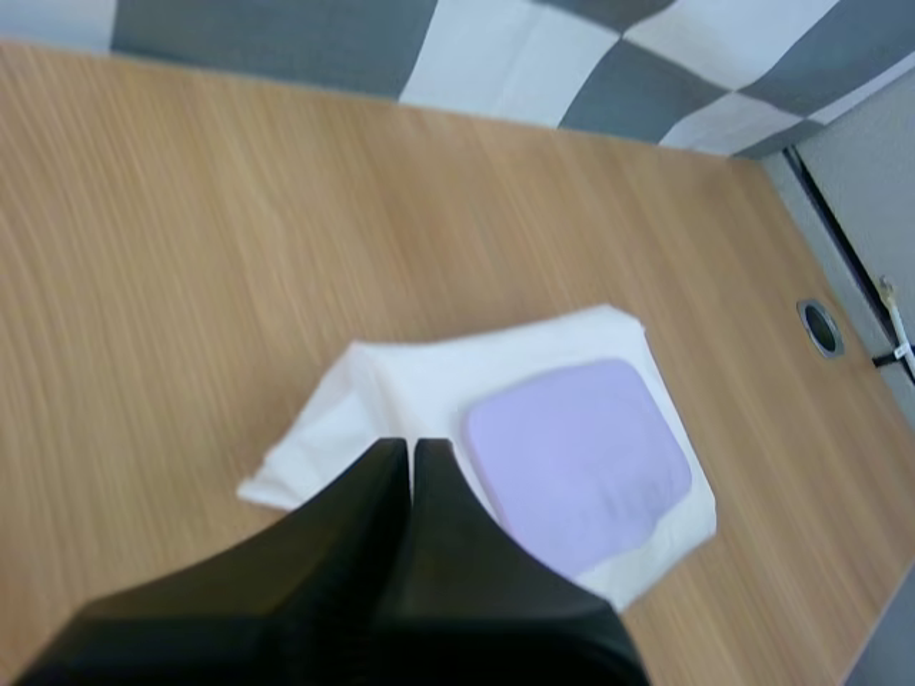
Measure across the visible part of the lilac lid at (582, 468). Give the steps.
Actual size ≈ 7.2 cm
Edges: (536, 377), (624, 552)
Size in pixels = √((624 − 536)² + (552 − 377)²) = 196 px
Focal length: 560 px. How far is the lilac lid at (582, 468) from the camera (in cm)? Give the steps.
Depth = focal length × actual size ÷ size in pixels = 560 × 7.2 ÷ 196 = 20.6 cm
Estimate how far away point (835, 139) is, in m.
0.65
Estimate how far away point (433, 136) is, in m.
0.37
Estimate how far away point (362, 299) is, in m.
0.28
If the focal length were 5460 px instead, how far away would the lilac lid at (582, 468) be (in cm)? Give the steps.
Depth = focal length × actual size ÷ size in pixels = 5460 × 7.2 ÷ 196 = 200.6 cm
